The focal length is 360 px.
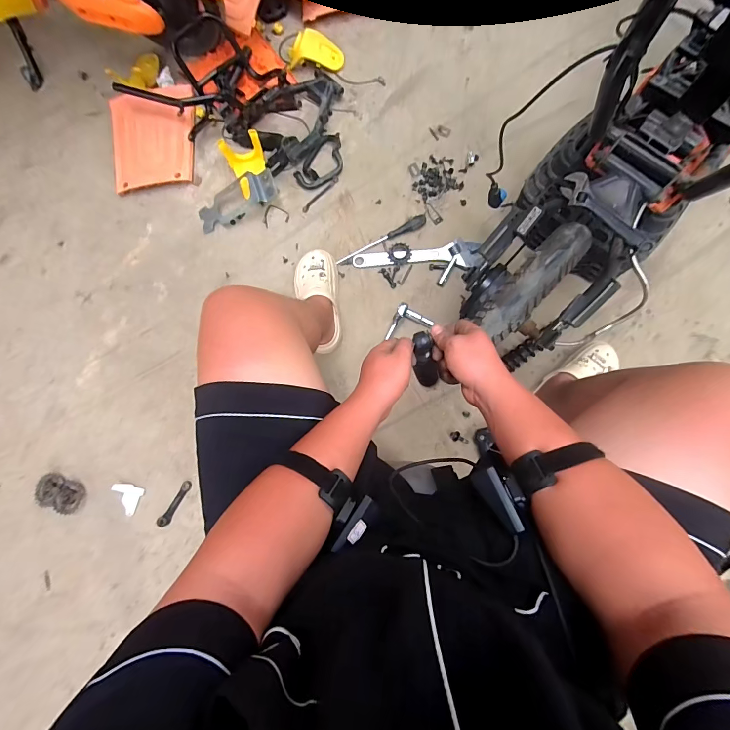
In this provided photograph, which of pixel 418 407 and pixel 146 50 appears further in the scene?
pixel 146 50

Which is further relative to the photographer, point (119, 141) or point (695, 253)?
point (119, 141)

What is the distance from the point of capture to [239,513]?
0.319 meters

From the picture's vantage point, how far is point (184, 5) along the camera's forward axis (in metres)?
0.979

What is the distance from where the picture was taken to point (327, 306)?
0.864 meters

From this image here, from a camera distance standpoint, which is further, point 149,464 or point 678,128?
point 149,464

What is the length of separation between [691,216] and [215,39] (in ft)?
4.792

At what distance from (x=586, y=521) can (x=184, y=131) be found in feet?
4.445

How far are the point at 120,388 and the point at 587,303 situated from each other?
1154 mm

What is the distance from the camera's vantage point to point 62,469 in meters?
0.955

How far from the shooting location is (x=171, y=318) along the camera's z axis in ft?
3.339

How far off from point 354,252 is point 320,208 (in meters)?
0.171

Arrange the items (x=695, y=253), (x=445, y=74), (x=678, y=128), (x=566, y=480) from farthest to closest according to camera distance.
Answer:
1. (x=445, y=74)
2. (x=695, y=253)
3. (x=678, y=128)
4. (x=566, y=480)

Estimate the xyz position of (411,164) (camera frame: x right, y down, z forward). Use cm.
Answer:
(13.2, -57.3, 101.8)

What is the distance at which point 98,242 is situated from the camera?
3.515 feet

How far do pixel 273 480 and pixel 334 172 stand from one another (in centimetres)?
96.5

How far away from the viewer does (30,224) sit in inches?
43.16

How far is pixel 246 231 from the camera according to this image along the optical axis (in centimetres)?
103.9

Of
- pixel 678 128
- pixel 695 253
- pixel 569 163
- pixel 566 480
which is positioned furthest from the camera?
pixel 695 253

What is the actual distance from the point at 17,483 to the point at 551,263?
1393 mm

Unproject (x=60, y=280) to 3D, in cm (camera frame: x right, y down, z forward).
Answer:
(-90.2, -25.0, 105.4)

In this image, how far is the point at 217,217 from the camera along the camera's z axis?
1048mm

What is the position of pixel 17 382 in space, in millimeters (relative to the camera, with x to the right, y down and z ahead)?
(-968, 49, 991)
